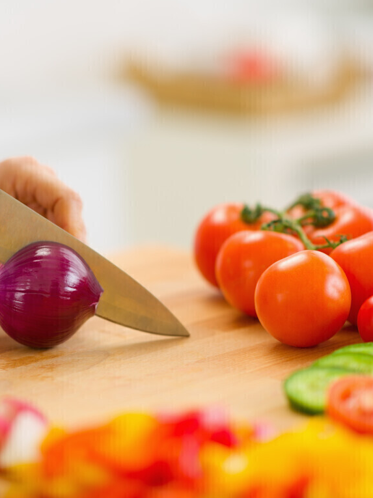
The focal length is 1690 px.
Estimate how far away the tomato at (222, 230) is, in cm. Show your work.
Edge pixels: (260, 204), (202, 275)
Actual size ≈ 6.1 cm
Size in pixels = sqrt((260 - 202)^2 + (275 - 204)^2) = 92 px
Distance = focal length * actual size / size in pixels = 1690 * 6.1 / 92 = 112.1 cm
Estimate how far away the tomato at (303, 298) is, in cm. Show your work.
Edge pixels: (305, 249), (305, 347)
Actual size ≈ 5.7 cm
Size in pixels = 347 - 249 = 98 px
Distance = focal length * actual size / size in pixels = 1690 * 5.7 / 98 = 98.3 cm
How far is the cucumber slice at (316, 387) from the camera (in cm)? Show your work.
Edge pixels: (291, 374), (353, 373)
Actual size ≈ 3.4 cm
Size in pixels = sqrt((353 - 291)^2 + (374 - 373)^2) = 62 px
Distance = focal length * actual size / size in pixels = 1690 * 3.4 / 62 = 92.7 cm
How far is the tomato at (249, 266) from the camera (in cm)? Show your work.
Edge pixels: (288, 234), (235, 308)
Actual size ≈ 5.7 cm
Size in pixels = sqrt((288 - 235)^2 + (308 - 234)^2) = 91 px
Distance = focal length * actual size / size in pixels = 1690 * 5.7 / 91 = 105.9 cm
